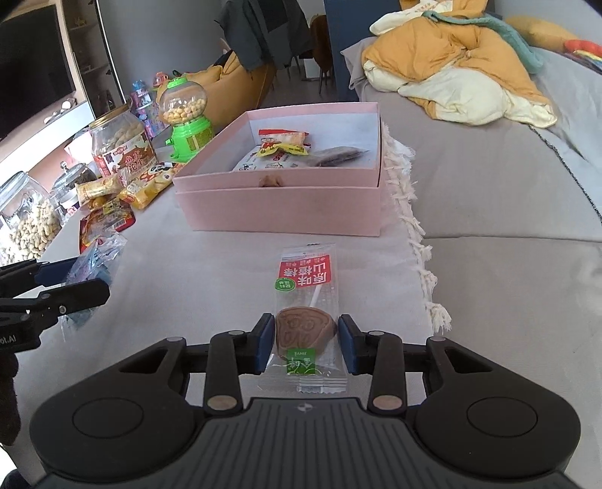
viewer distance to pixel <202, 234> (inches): 11
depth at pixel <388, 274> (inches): 9
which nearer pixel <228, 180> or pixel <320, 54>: pixel <228, 180>
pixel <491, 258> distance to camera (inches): 13
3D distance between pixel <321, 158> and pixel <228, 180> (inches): 5
